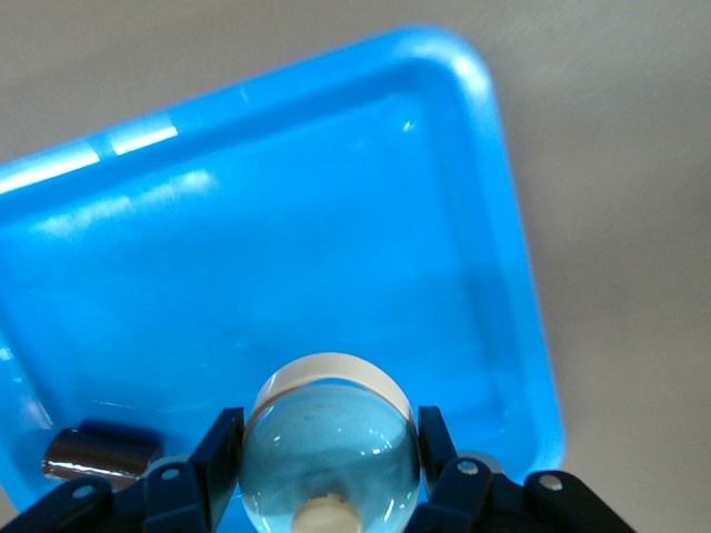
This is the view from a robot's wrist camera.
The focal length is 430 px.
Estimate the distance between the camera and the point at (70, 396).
27.7 cm

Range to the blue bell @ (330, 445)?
12.0 cm

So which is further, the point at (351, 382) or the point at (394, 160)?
the point at (394, 160)

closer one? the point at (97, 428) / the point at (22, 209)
the point at (22, 209)

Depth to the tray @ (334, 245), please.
24.4 cm

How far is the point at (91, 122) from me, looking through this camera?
23.2 cm

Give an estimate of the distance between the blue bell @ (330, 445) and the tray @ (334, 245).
13.9 cm

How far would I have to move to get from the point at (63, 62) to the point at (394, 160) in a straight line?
18.2 cm

